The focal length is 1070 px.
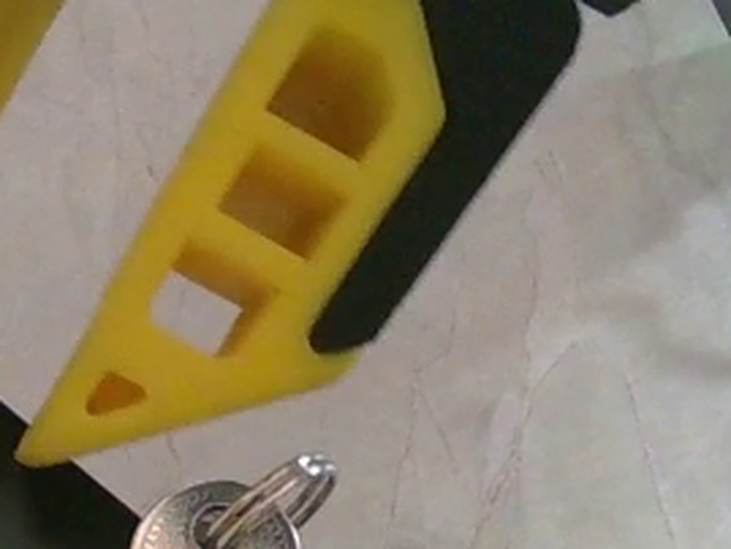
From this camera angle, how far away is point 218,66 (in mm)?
438

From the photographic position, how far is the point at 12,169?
38.5 cm

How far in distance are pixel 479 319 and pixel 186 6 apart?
0.628 ft

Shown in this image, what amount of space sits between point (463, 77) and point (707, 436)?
0.284 m

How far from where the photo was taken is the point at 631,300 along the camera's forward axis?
0.391 meters

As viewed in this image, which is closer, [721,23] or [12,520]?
[12,520]

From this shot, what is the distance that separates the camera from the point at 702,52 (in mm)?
485

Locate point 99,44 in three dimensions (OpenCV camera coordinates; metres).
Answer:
(-0.108, -0.094, 0.436)

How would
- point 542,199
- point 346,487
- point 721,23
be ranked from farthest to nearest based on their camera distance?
point 721,23
point 542,199
point 346,487

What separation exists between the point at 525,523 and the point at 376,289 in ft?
0.778

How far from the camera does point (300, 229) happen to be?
0.110 m

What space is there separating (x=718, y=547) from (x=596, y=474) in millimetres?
40

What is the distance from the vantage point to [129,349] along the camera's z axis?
0.347ft

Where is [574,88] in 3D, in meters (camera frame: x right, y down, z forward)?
(0.081, -0.073, 0.459)

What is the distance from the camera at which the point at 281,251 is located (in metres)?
0.105

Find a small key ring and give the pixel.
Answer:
[281, 482]

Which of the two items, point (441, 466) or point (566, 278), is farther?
point (566, 278)

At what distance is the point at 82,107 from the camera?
0.412m
